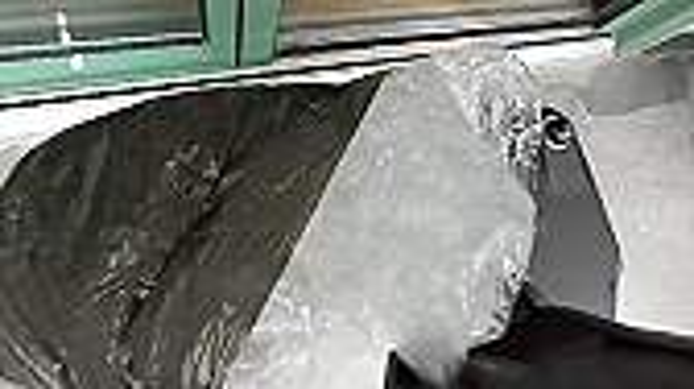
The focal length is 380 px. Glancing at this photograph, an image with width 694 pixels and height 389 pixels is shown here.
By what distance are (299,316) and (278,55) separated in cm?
70.4

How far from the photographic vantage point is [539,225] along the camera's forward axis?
51.4 cm

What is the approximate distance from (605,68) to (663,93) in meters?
0.176

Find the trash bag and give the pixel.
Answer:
(154, 217)

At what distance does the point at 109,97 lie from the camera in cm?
68.8

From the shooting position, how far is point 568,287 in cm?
52.9

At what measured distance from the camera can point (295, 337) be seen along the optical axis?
0.139 metres

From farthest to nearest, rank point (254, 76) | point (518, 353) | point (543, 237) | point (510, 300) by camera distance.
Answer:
1. point (254, 76)
2. point (543, 237)
3. point (518, 353)
4. point (510, 300)

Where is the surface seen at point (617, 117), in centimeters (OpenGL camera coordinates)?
(69.9, 19.8, -96.6)

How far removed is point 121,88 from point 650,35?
1197 millimetres

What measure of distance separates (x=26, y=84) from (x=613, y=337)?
0.835 m

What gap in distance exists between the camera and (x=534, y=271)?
20.01 inches

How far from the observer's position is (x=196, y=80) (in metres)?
0.726

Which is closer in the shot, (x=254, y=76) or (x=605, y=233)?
(x=605, y=233)

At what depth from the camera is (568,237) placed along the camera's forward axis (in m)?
0.549

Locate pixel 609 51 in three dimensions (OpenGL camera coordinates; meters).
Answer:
(0.686, 0.374, -0.976)

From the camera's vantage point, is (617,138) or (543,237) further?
(617,138)

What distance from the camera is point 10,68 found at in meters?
0.581
